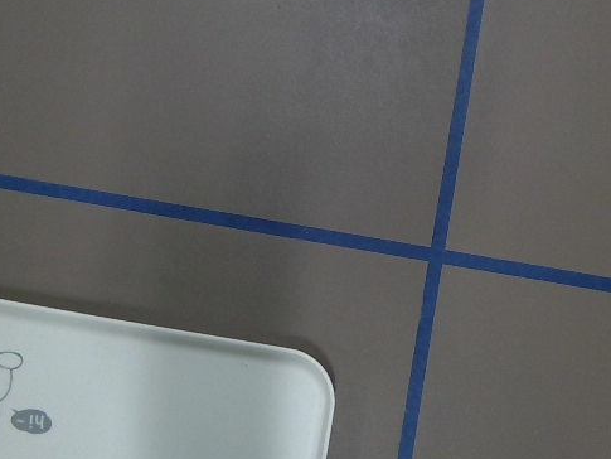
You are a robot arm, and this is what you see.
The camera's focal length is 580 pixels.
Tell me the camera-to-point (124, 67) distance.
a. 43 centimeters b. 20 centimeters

a. 43 centimeters

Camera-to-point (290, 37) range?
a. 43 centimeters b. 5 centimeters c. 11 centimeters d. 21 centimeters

a. 43 centimeters

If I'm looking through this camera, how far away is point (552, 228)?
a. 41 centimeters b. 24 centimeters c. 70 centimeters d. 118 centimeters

a. 41 centimeters

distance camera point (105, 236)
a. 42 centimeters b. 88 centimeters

a. 42 centimeters

